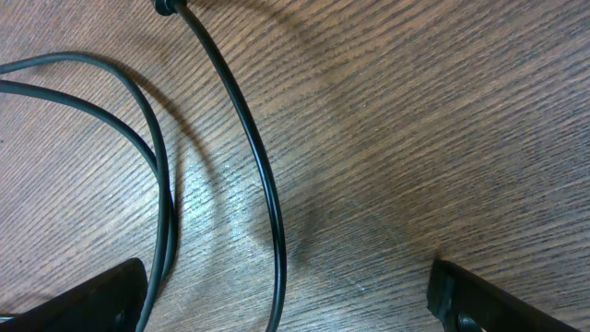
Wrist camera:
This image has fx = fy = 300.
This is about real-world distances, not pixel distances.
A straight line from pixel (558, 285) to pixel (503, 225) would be 2.2 cm long.
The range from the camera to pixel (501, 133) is 8.7 cm.
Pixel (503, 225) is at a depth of 8.9 cm.
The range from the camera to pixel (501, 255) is 9.1 cm.
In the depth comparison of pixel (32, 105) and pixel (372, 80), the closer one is pixel (372, 80).
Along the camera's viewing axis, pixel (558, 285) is 8.6 cm out.
